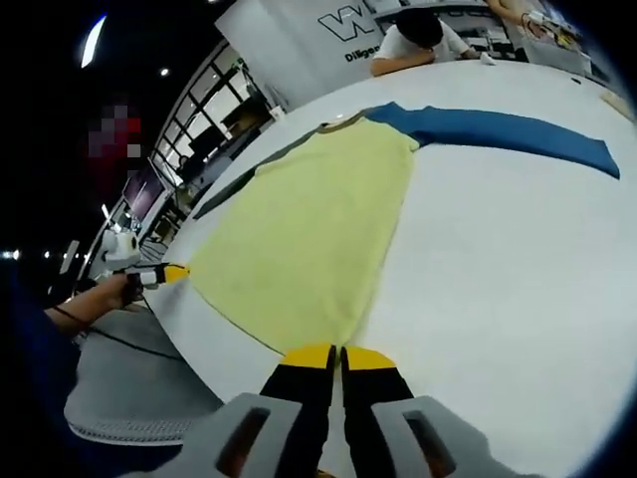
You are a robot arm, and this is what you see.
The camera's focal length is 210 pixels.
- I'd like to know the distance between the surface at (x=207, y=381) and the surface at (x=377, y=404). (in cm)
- ~23.0 centimeters.
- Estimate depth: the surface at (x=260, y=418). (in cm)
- ~4.7 centimeters.
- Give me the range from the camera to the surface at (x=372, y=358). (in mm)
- ~86 millimeters.
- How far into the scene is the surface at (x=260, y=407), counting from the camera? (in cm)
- ~5.0 centimeters.
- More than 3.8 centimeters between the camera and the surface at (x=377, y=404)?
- Yes.
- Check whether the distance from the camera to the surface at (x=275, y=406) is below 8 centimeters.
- Yes.
